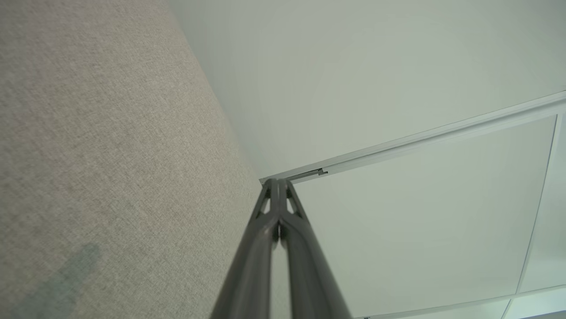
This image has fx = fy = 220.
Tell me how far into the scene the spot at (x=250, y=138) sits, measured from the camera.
The spot at (x=250, y=138) lies at roughly 71 centimeters from the camera.
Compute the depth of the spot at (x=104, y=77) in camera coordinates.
In this image, the depth of the spot at (x=104, y=77) is roughly 16 centimeters.
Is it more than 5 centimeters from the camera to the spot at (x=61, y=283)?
Yep
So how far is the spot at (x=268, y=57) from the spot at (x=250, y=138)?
The straight-line distance between the spot at (x=268, y=57) and the spot at (x=250, y=138) is 25 centimeters.
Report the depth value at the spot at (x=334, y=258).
In camera coordinates, the spot at (x=334, y=258) has a depth of 91 centimeters.
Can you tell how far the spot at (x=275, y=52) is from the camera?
The spot at (x=275, y=52) appears at a camera distance of 58 centimeters.
